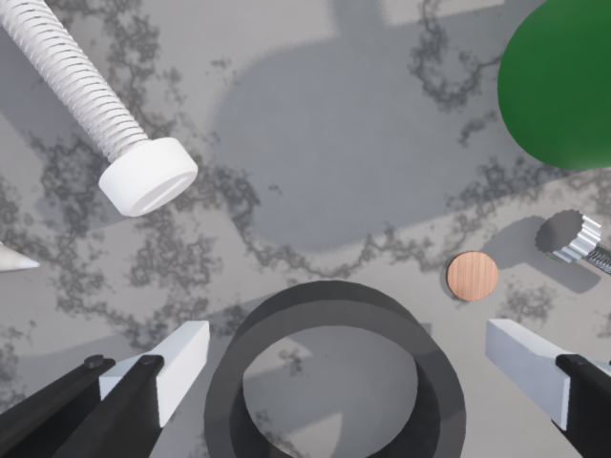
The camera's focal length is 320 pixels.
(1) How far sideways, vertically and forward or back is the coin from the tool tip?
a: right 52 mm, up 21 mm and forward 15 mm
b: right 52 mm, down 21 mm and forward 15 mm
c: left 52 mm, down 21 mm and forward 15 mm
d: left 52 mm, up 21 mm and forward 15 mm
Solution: a: right 52 mm, up 21 mm and forward 15 mm
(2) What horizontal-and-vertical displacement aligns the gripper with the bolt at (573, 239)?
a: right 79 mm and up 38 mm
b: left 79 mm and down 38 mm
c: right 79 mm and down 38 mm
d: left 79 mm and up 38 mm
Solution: a: right 79 mm and up 38 mm
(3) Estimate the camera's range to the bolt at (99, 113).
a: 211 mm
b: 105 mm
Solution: b: 105 mm
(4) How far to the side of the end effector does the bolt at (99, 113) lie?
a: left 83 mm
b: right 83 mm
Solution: a: left 83 mm
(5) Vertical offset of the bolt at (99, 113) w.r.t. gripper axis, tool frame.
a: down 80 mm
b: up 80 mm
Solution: b: up 80 mm
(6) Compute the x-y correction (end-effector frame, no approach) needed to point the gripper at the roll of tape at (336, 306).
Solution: left 4 mm and up 15 mm
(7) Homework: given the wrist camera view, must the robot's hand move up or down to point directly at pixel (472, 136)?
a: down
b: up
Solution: b: up
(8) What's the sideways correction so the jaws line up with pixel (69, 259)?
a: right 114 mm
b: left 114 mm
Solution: b: left 114 mm
